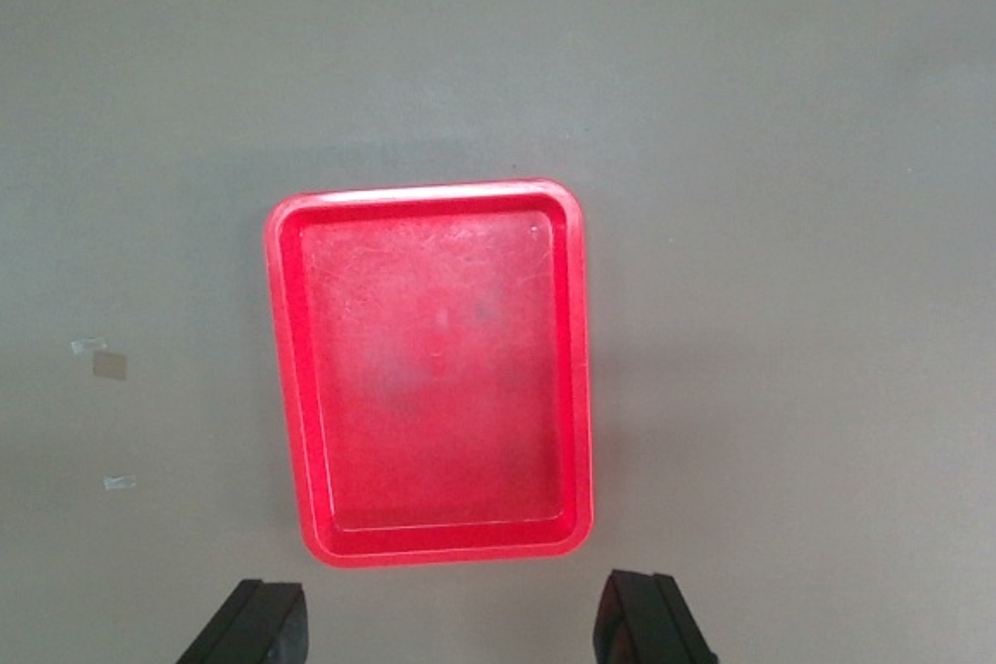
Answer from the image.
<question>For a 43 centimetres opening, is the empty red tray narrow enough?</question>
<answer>yes</answer>
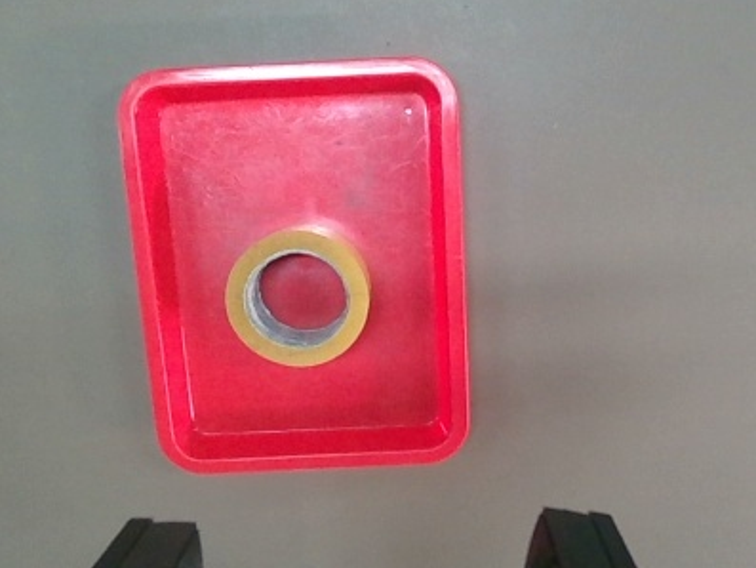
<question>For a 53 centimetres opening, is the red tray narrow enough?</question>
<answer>yes</answer>
